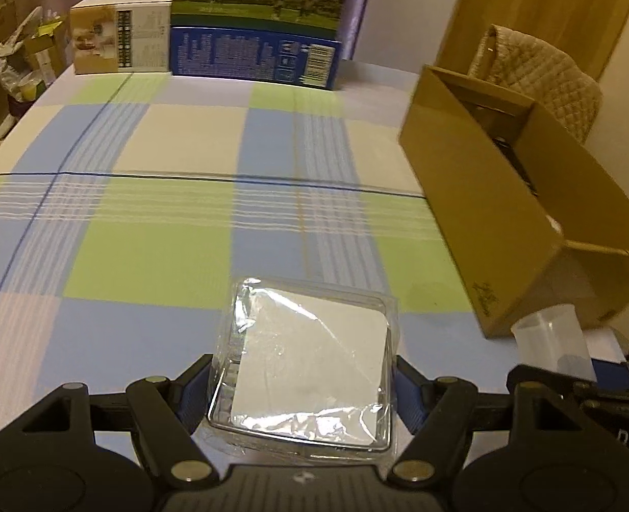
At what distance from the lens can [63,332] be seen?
25.0 cm

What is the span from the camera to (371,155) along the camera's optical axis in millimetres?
501

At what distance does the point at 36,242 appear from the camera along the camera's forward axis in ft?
0.986

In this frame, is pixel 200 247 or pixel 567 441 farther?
pixel 200 247

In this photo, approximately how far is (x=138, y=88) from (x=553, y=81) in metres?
0.911

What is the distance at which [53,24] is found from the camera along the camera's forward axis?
31.93 inches

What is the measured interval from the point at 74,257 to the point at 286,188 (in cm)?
23.5

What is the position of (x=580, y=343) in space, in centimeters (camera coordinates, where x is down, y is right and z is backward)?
(4.7, 15.0, -17.3)

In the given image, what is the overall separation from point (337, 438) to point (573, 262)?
24.5 cm

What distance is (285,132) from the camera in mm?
497

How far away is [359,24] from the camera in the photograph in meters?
1.383

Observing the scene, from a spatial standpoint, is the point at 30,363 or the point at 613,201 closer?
the point at 30,363

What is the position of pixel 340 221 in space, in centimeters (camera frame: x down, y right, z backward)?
(-3.6, 2.7, -40.0)

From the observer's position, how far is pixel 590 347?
34.6 centimetres

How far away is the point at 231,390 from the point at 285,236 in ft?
0.837

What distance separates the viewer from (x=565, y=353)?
0.541ft

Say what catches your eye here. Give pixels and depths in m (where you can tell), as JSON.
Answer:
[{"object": "cup", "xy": [554, 339], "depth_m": 0.168}, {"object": "clear plastic clamshell pack", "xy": [309, 359]}, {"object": "checked tablecloth", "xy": [151, 211], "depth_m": 0.358}]

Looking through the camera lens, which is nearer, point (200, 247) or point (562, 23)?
point (200, 247)
